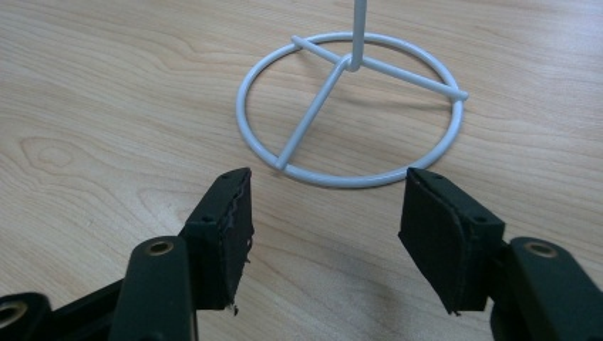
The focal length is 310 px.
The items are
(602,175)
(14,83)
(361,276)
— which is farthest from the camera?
(14,83)

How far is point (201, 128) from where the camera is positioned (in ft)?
0.60

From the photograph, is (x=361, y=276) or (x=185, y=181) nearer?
(x=361, y=276)

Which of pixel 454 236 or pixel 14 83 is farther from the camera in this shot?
pixel 14 83

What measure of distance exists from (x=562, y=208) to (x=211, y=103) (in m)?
0.20

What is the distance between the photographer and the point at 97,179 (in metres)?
0.17

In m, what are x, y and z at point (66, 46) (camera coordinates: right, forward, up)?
(-0.192, 0.250, 0.103)

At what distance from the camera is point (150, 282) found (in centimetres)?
5.5

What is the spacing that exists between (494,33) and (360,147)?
0.15 meters

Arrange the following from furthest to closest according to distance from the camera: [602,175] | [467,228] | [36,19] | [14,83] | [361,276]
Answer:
[36,19], [14,83], [602,175], [361,276], [467,228]

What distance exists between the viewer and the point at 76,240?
0.477 ft

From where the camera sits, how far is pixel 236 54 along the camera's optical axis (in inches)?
8.91

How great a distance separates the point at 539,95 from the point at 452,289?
0.549ft

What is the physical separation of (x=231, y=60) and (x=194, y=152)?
3.39 inches

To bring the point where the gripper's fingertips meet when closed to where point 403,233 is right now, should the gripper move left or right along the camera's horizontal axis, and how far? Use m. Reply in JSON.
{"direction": "right", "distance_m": 0.024}

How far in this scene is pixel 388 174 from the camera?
0.15 meters

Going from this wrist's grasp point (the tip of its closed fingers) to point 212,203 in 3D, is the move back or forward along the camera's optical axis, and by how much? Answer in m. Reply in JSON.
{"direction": "back", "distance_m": 0.036}

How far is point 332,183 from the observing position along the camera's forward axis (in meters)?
0.15

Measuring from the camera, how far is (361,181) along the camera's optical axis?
14.9 cm

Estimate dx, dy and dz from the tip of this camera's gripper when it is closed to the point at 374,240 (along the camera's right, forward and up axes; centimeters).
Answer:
(2.4, 2.3, -2.2)

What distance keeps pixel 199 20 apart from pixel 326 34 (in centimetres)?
11.3

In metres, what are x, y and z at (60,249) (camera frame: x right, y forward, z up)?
(-0.112, 0.143, -0.037)

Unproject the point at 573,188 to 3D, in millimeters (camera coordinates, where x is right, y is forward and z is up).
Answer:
(129, 144, -8)

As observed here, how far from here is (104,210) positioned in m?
0.15

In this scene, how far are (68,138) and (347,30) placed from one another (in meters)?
0.20

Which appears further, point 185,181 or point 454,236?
point 185,181

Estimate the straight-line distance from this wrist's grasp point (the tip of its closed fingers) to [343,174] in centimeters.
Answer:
4.7
